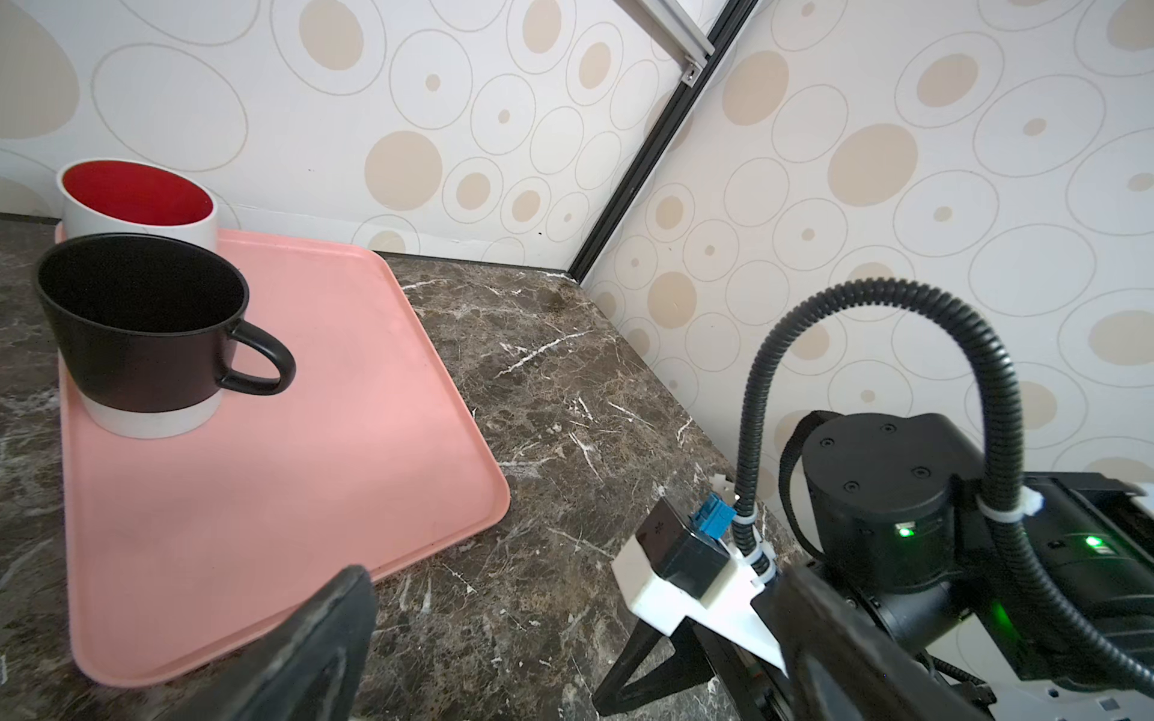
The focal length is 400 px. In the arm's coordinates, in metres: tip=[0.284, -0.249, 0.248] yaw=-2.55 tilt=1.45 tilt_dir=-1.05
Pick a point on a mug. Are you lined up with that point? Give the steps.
Mug: at (142, 298)
Spot straight below the gripper: below the picture
Error right in the picture ≈ -0.232 m
Error up in the picture ≈ 0.199 m
Picture right, in the arm's axes = (cos(yaw), sin(yaw)) = (cos(-2.55), sin(-2.55)) = (-0.830, -0.558)
Picture up, in the arm's axes = (-sin(yaw), cos(yaw)) = (0.558, -0.830)
Move = error right × picture right + error up × picture up = -0.232 × (-0.830, -0.558) + 0.199 × (0.558, -0.830) = (0.304, -0.036) m
Goal = tip + move = (0.284, -0.249) + (0.304, -0.036) = (0.588, -0.285) m
Length of the move = √(0.304² + (-0.036)²) = 0.306 m
Lined up (within 0.02 m)? 0.306 ≥ 0.02, so no
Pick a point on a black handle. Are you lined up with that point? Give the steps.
Black handle: at (238, 381)
Spot straight below the gripper: below the picture
Error right in the picture ≈ -0.161 m
Error up in the picture ≈ 0.180 m
Picture right, in the arm's axes = (cos(yaw), sin(yaw)) = (cos(-2.55), sin(-2.55)) = (-0.830, -0.558)
Picture up, in the arm's axes = (-sin(yaw), cos(yaw)) = (0.558, -0.830)
Move = error right × picture right + error up × picture up = -0.161 × (-0.830, -0.558) + 0.180 × (0.558, -0.830) = (0.234, -0.060) m
Goal = tip + move = (0.284, -0.249) + (0.234, -0.060) = (0.518, -0.309) m
Length of the move = √(0.234² + (-0.060)²) = 0.242 m
Lined up (within 0.02 m)? 0.242 ≥ 0.02, so no
